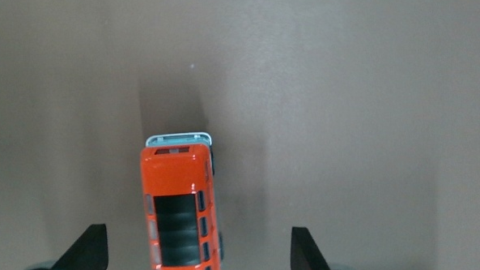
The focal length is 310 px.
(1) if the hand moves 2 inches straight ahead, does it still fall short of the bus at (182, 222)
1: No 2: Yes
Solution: 1
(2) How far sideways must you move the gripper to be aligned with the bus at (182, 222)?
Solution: 0.6 inches to the left
